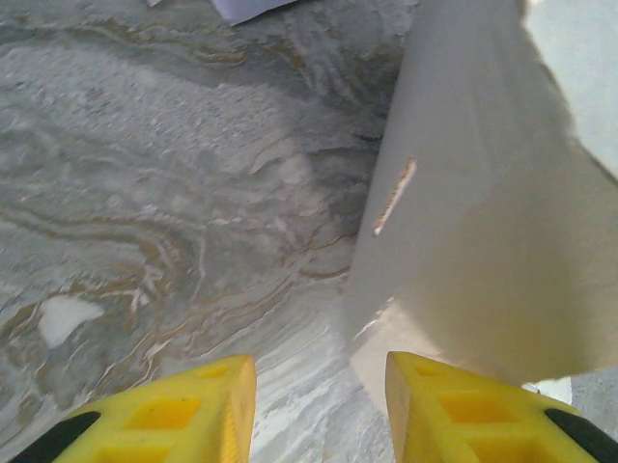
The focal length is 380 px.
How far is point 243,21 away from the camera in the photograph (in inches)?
9.57

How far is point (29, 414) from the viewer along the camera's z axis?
136 millimetres

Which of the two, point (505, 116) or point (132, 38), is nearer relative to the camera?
point (505, 116)

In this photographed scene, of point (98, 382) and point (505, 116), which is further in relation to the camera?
point (98, 382)

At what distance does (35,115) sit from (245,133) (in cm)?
9.9

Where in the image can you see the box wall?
[483,242]

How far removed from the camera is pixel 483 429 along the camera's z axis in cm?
5.8

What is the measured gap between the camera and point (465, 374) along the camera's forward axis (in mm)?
76

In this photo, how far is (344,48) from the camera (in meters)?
0.28

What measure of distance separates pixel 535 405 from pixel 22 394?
0.539 ft

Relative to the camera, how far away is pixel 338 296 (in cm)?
20.5

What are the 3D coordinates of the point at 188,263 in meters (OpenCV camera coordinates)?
(-0.059, 0.015, 0.178)

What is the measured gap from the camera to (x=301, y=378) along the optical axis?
0.18 metres

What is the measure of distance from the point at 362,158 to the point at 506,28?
179mm

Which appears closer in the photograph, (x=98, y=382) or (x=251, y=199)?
(x=98, y=382)

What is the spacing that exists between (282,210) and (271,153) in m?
0.04

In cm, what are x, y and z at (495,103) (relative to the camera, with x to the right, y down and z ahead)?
(3.5, -2.4, 7.1)

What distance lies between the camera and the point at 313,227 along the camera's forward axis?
8.38 inches
